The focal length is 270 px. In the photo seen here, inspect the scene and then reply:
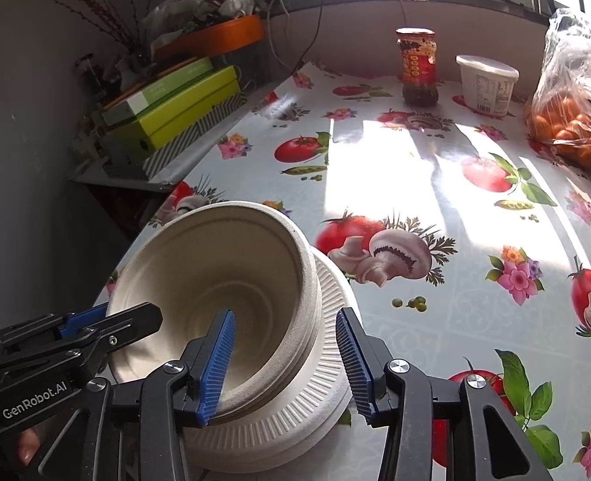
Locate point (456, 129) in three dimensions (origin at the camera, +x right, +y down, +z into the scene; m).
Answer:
(0.235, -0.161, 0.316)

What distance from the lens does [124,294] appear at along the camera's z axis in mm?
149

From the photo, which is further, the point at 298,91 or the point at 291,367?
the point at 298,91

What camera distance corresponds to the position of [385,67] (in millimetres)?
515

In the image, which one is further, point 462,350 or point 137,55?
point 137,55

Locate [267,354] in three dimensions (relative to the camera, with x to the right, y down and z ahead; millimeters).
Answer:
(-16, 67, 146)

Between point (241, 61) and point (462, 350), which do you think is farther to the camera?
point (241, 61)

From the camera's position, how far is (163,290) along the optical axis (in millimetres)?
170

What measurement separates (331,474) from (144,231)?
1.057 ft

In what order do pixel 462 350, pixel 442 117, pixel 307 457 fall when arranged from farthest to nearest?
pixel 442 117
pixel 462 350
pixel 307 457

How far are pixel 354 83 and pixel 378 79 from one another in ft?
0.199

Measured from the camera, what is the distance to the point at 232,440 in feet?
0.380

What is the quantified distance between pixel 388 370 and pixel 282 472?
0.117m

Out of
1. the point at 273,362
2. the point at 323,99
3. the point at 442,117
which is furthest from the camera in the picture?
the point at 323,99

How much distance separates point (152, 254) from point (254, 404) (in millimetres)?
126

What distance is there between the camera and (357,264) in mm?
212

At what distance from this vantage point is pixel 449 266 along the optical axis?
18.8cm

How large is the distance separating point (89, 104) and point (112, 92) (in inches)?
5.41

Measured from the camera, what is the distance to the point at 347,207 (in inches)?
10.17

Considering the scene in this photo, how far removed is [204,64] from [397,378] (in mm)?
660

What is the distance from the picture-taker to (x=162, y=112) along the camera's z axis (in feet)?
1.346

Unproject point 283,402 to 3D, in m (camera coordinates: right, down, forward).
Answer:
(-0.006, 0.091, 0.132)

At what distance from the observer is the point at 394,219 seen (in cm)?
23.4
